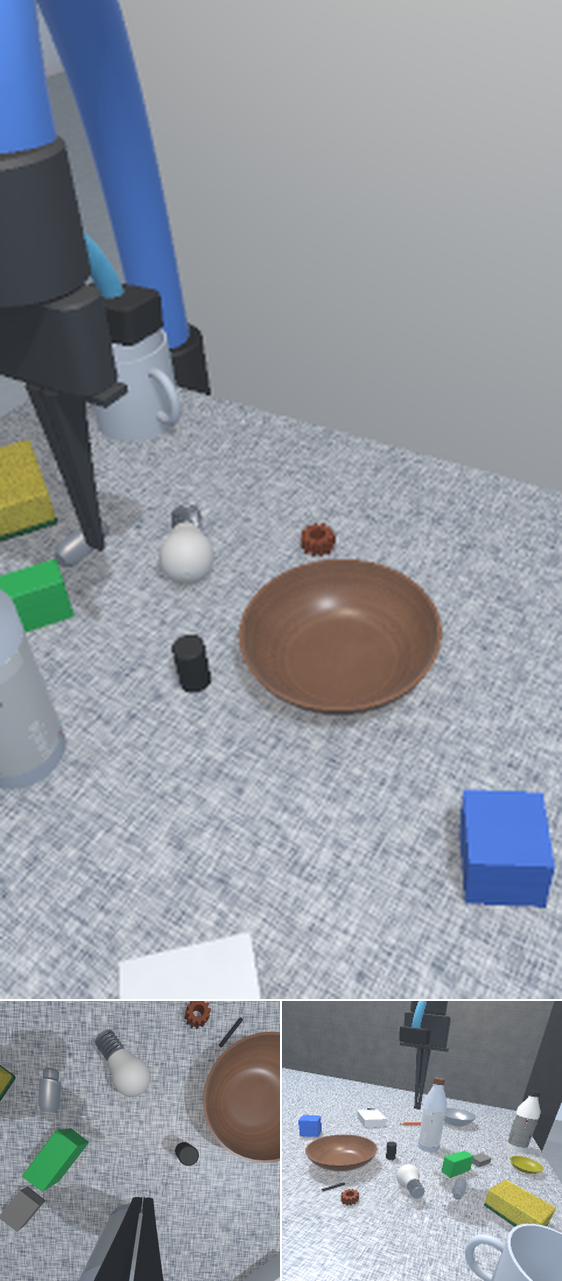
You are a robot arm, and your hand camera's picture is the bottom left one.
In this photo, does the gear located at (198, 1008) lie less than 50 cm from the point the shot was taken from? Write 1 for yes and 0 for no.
1
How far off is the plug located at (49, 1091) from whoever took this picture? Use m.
0.239 m
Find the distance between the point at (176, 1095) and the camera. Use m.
0.249 m
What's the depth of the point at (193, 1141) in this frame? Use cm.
25.3 cm
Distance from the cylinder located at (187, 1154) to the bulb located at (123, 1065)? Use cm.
11.9 cm
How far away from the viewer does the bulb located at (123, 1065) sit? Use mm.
208 mm
